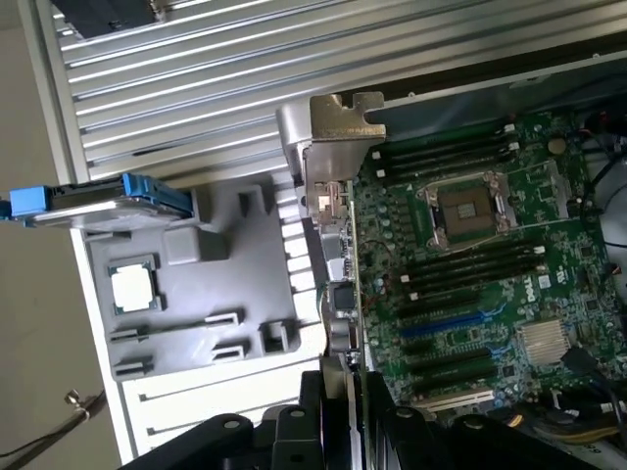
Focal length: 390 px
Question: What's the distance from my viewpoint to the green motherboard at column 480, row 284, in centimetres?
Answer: Approximately 42.0 cm

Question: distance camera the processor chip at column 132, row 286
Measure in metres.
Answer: Approximately 0.428 m

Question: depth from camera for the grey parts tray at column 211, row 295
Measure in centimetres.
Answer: Approximately 44.1 cm

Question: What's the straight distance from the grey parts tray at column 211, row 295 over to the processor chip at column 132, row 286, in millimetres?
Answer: Approximately 86 mm

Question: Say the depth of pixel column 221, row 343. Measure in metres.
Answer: Approximately 0.434 m

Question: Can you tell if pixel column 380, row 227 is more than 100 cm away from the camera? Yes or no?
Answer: No

